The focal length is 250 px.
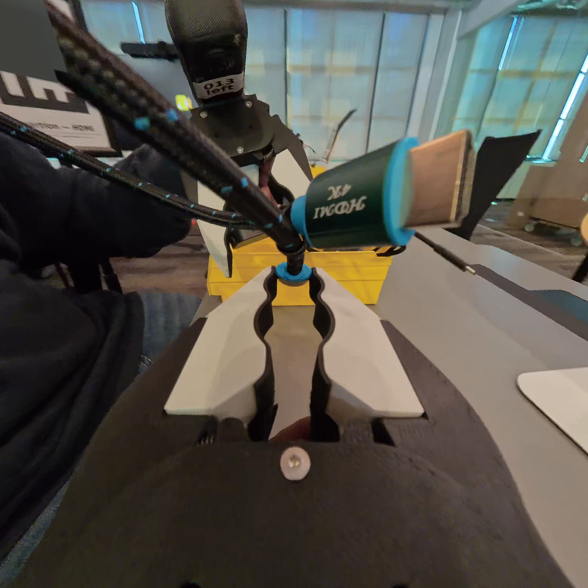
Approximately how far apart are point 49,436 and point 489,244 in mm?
3686

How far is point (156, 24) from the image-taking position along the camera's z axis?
346.7 centimetres

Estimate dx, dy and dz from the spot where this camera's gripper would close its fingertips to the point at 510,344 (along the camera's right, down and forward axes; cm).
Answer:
(30.4, 8.5, 19.4)

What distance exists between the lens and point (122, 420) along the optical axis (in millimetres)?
60

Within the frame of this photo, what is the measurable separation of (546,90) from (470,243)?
635.6cm

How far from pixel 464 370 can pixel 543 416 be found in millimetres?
75

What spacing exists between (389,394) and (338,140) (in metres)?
5.487

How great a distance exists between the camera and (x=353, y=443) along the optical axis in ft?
0.182

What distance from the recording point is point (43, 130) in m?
0.535

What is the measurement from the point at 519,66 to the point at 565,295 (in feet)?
20.731

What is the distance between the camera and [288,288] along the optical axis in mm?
401

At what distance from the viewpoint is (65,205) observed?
319 mm

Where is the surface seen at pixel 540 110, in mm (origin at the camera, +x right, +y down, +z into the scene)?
(4474, -3344, 4485)

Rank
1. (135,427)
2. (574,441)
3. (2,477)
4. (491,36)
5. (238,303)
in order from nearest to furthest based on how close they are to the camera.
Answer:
(135,427), (238,303), (2,477), (574,441), (491,36)

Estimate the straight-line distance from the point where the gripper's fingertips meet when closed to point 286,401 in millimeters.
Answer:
172

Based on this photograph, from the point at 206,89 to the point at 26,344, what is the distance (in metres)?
0.263

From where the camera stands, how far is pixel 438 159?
63 millimetres

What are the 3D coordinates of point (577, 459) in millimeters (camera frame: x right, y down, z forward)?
(248, 145, 216)

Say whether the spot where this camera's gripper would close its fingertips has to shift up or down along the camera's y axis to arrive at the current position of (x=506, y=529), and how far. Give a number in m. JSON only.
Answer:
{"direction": "down", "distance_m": 0.057}

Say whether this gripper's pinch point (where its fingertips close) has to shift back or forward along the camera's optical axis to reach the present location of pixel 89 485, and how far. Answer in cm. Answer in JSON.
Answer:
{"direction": "back", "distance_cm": 10.3}

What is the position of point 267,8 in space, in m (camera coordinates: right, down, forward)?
(-0.392, -4.230, 3.650)

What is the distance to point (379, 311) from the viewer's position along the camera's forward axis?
0.416 meters

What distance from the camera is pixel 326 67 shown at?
13.540ft

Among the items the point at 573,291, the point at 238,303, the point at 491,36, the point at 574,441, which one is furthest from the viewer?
the point at 491,36

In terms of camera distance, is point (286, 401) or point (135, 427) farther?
point (286, 401)

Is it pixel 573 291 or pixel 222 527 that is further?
pixel 573 291

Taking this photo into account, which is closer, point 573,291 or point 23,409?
point 23,409
